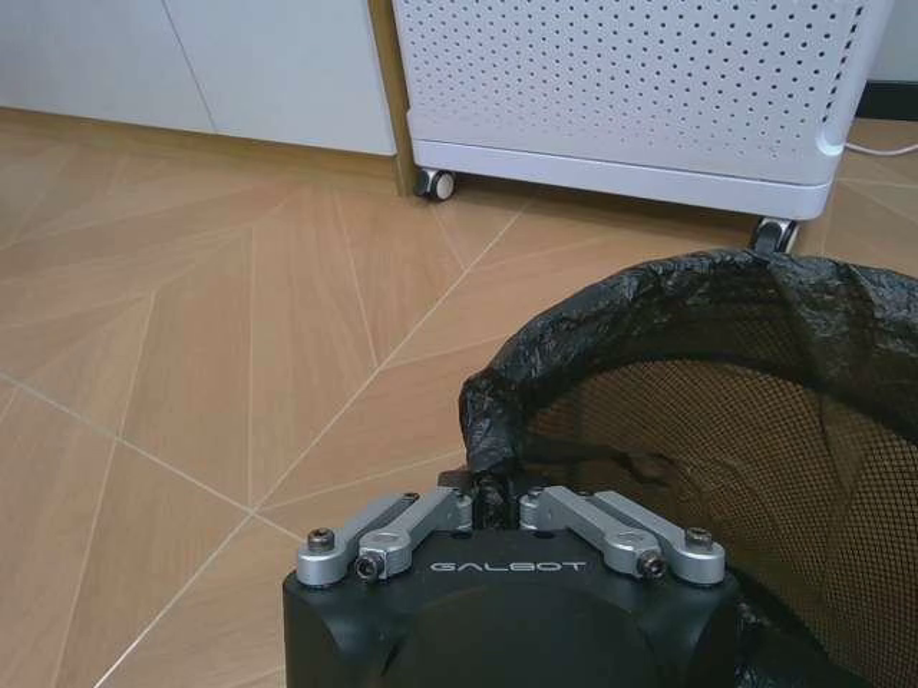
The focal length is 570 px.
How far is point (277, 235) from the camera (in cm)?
87.7
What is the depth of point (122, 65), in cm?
101.8
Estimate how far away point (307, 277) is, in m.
0.783
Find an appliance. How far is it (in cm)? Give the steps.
Location: (617, 86)
Edge pixels: (409, 124), (851, 124)
Size in pixels = 851 - 409 = 442 px
True size ≈ 53.9 cm
Distance = focal length × true size / size in pixels = 570 × 53.9 / 442 = 69.5 cm
